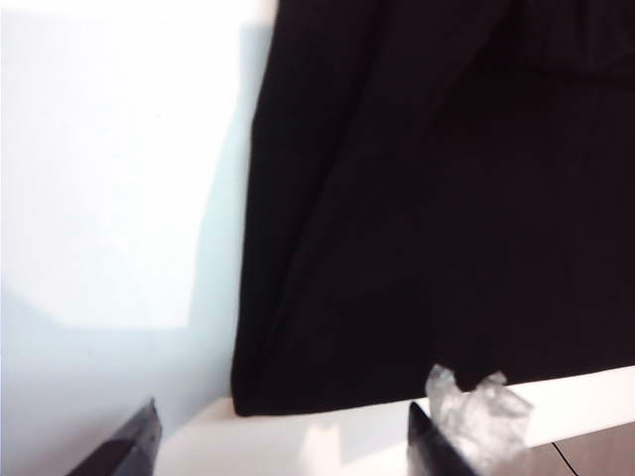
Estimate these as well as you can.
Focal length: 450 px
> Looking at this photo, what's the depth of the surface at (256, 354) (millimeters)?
135 millimeters
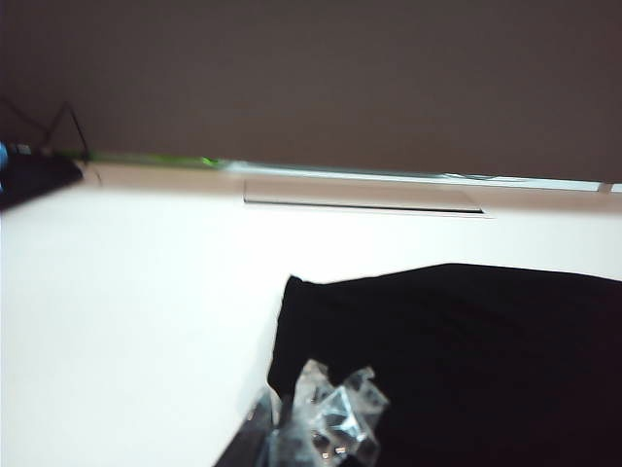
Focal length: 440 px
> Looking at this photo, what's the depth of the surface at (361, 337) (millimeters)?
371 millimeters
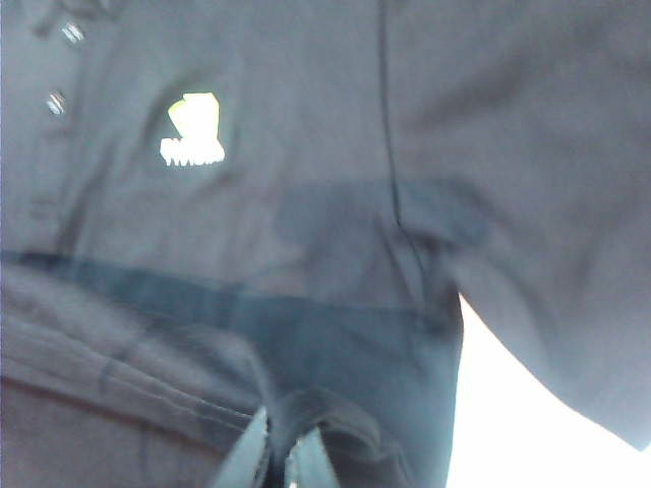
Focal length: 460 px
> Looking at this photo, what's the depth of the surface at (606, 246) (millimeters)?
188 millimeters
